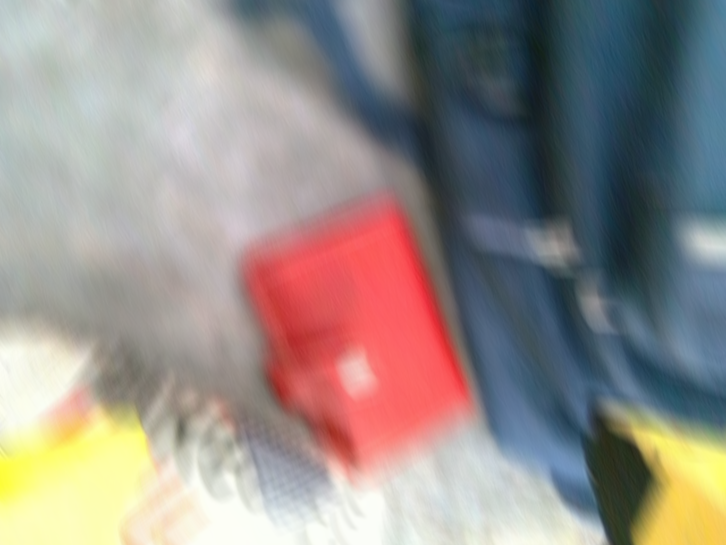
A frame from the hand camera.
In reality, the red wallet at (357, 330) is 0.082 metres wide.
